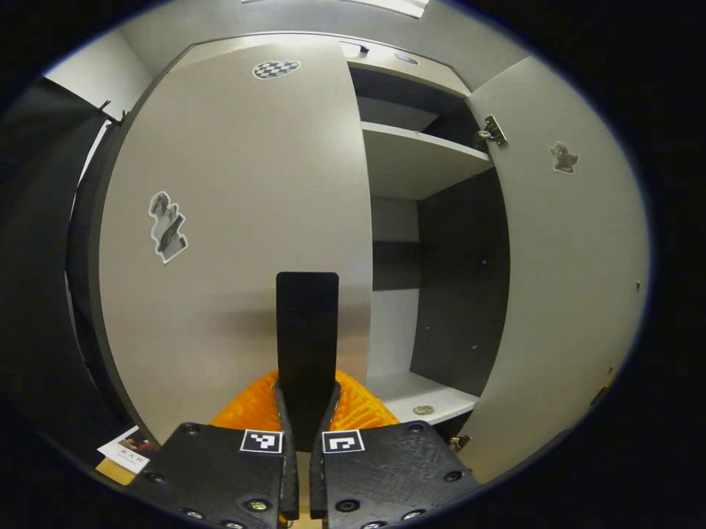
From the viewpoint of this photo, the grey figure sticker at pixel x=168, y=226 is 0.13 m away.
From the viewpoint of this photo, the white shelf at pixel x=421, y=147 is 0.25 m away.
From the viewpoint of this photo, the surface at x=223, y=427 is 0.06 m away.
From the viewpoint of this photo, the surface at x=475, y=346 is 0.32 m away.
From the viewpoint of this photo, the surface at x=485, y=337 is 0.31 m away.
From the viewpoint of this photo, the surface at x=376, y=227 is 0.46 m away.
